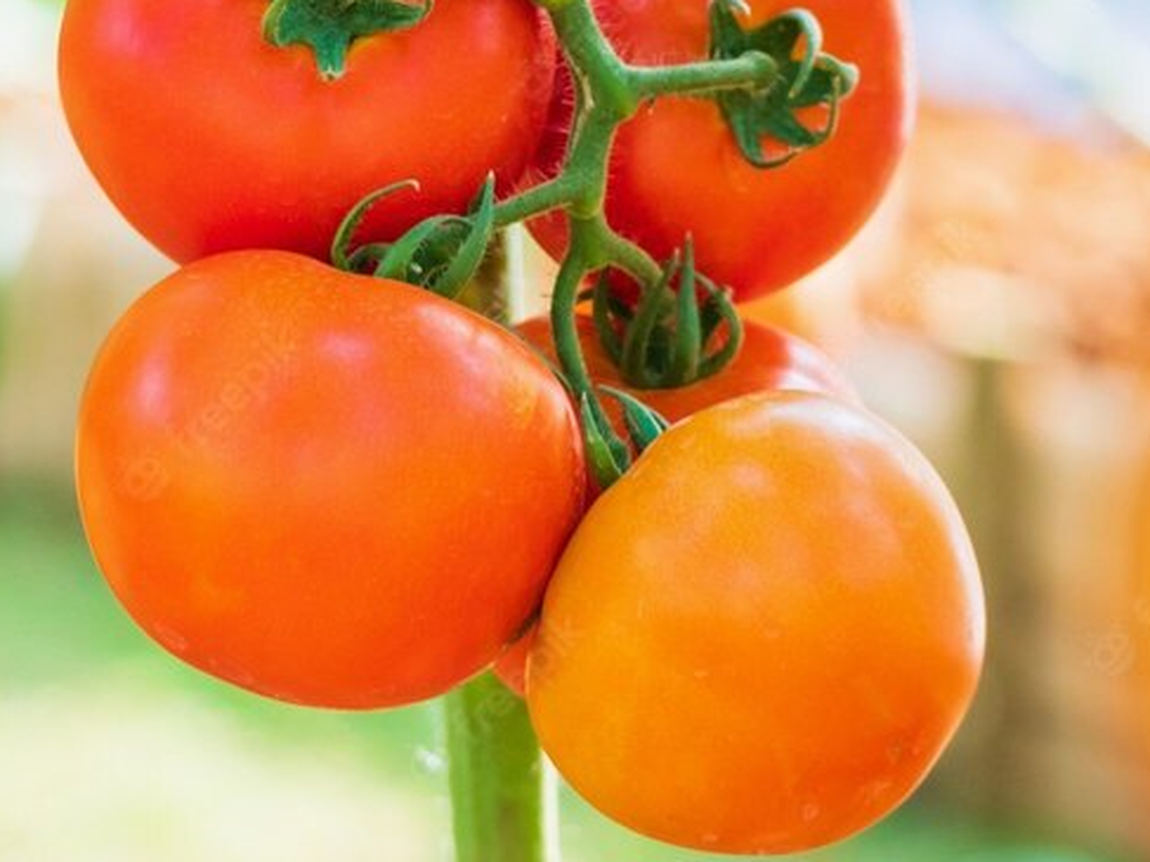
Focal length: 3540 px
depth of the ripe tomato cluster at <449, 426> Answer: 45.6cm
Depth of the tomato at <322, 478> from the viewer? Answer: 46.1cm
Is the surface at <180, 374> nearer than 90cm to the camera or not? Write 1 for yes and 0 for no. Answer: 1
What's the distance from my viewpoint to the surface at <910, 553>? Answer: 46.4cm
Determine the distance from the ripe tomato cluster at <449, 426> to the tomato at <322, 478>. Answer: 1.8cm
